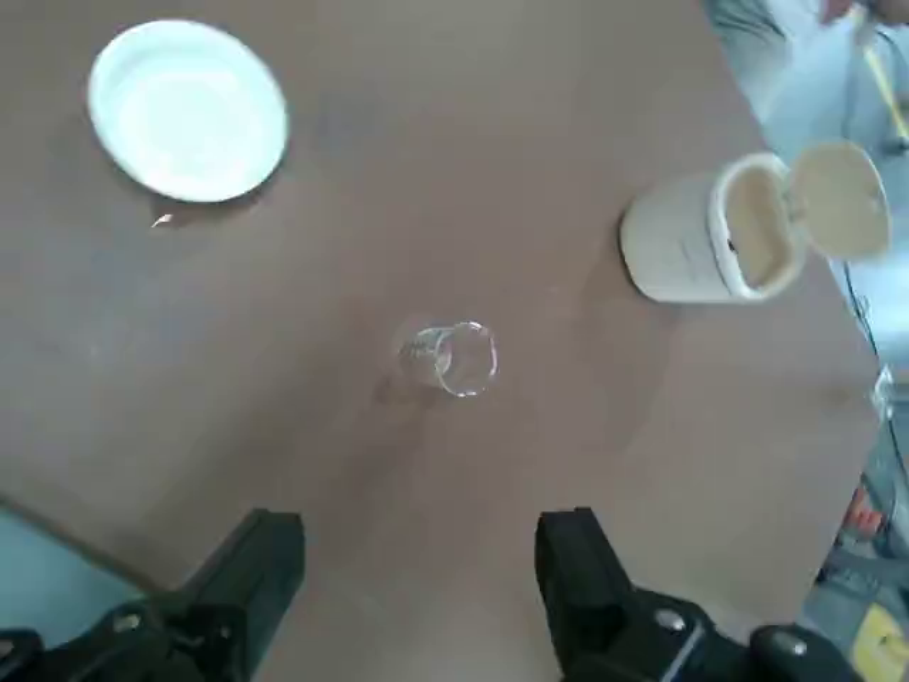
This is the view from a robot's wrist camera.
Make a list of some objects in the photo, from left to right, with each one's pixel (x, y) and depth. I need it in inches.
- white plate: [185, 108], 15.6 in
- clear glass cup: [460, 360], 20.4 in
- white trash bin: [743, 233], 21.4 in

